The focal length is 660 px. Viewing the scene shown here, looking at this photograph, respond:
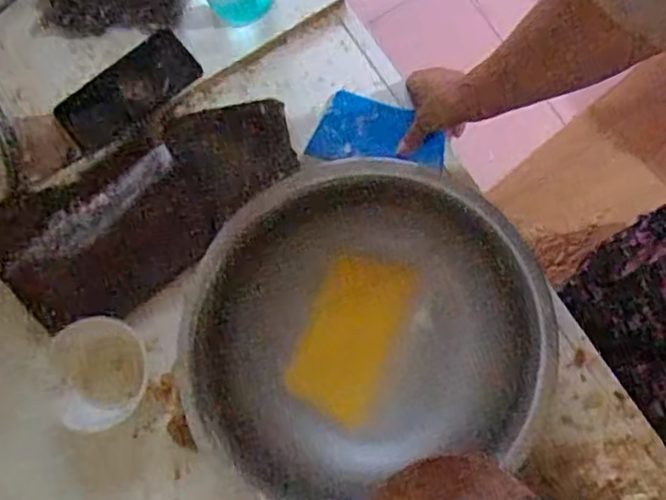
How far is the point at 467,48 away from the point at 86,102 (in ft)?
3.230

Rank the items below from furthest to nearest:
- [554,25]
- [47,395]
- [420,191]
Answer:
1. [47,395]
2. [420,191]
3. [554,25]

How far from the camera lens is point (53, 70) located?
0.779m

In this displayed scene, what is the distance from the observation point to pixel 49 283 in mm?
740

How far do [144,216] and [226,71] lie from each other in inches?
7.34

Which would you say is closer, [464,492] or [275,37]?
[464,492]

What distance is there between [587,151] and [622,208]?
0.427 feet

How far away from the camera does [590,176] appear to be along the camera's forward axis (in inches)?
49.28

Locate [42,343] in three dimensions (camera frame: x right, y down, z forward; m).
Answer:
(-0.297, 0.093, 0.740)

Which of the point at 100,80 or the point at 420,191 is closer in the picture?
the point at 420,191

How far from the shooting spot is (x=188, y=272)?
0.735 metres

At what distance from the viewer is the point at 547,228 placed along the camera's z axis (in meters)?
1.249

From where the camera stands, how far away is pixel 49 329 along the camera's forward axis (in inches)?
28.98

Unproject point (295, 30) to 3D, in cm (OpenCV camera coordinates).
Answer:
(-4.1, -25.9, 76.3)

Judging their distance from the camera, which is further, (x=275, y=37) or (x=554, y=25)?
(x=275, y=37)

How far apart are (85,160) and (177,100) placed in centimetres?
11.6

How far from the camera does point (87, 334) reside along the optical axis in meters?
0.727

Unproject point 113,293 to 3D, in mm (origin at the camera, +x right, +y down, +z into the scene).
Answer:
(-225, 41, 729)

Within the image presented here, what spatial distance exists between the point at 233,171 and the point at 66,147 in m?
0.179

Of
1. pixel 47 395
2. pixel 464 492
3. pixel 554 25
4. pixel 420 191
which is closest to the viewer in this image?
pixel 554 25

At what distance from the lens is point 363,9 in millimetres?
1380

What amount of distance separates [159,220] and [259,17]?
25.6 centimetres

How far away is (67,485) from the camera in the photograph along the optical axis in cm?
75.3
